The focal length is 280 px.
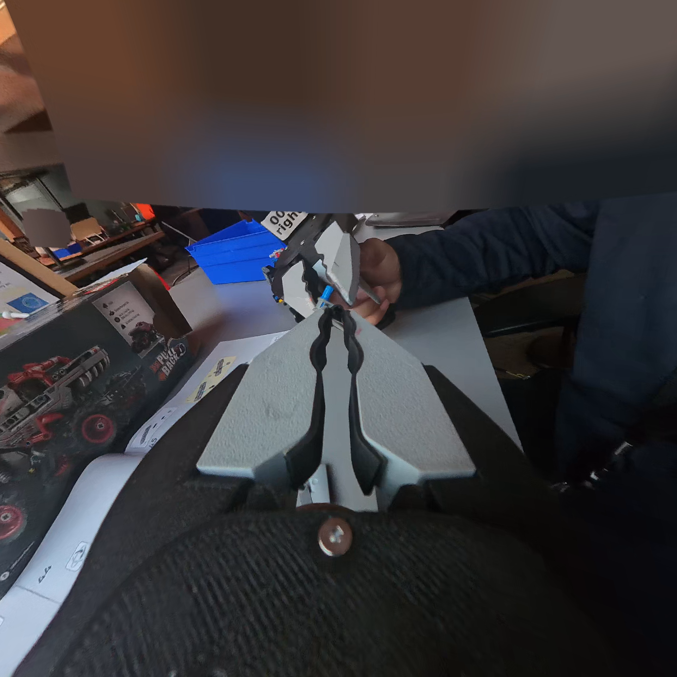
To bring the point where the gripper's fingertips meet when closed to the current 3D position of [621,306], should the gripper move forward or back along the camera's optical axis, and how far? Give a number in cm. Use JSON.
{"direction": "forward", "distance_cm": 3.6}

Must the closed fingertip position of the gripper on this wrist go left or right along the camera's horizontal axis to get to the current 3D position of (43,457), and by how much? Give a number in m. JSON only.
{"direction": "left", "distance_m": 0.247}

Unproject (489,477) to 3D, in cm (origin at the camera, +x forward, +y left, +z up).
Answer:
(6.3, -3.4, -3.1)

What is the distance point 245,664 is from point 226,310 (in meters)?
0.55

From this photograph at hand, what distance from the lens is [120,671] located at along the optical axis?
0.121 ft

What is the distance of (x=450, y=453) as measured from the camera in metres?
0.07

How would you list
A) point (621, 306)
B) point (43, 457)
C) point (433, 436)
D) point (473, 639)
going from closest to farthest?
1. point (473, 639)
2. point (433, 436)
3. point (621, 306)
4. point (43, 457)

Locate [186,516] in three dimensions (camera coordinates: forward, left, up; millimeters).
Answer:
(56, 30, -35)

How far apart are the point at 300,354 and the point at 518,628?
80mm

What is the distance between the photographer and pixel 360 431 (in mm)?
73

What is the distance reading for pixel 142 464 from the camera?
6.5 centimetres

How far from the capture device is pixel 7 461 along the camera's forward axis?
0.711ft

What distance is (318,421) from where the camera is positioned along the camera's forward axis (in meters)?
0.08

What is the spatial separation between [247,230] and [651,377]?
2.734 feet

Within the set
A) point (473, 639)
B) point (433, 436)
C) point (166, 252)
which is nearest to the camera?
point (473, 639)

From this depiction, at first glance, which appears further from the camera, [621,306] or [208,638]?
[621,306]

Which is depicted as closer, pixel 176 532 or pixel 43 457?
pixel 176 532

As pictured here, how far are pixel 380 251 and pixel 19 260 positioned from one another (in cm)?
49.7

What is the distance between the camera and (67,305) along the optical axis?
0.29 meters

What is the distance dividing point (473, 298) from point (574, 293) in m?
0.91

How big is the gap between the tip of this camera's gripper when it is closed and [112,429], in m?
0.29

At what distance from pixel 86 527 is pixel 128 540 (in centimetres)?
25.5

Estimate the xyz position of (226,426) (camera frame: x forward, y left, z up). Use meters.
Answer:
(0.074, 0.029, -0.023)

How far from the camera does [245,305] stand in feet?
1.77

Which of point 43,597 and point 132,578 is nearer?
point 132,578

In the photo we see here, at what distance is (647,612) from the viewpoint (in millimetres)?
153

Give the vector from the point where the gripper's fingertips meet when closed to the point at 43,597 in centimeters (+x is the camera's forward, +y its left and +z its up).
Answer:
(4.1, 20.1, -19.1)
